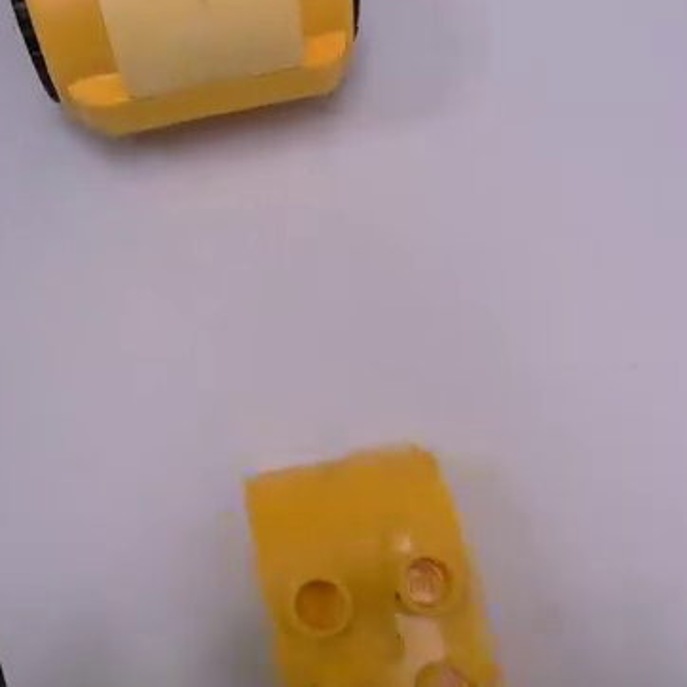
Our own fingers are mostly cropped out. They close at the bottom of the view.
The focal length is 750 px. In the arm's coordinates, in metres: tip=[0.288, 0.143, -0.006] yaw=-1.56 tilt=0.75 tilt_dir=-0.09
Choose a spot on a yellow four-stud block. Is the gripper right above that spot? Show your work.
Yellow four-stud block: pixel (376, 503)
Spot straight below the gripper: (351, 668)
Offset right in the image ~ 0.004 m
Offset up in the image ~ 0.024 m
Image right, in the arm's axes = (cos(yaw), sin(yaw)) = (cos(-1.56), sin(-1.56)) = (0.011, -1.000)
Image up, in the arm's axes = (-sin(yaw), cos(yaw)) = (1.000, 0.011)
Move = offset right * image right + offset up * image up = 0.004 * (0.011, -1.000) + 0.024 * (1.000, 0.011) = (0.024, -0.004) m
New position = tip + move = (0.288, 0.143) + (0.024, -0.004) = (0.312, 0.139) m
Length of the move = sqrt(0.024**2 + (-0.004)**2) = 0.024 m
Lined up (within 0.02 m)? 0.024 >= 0.02, so no
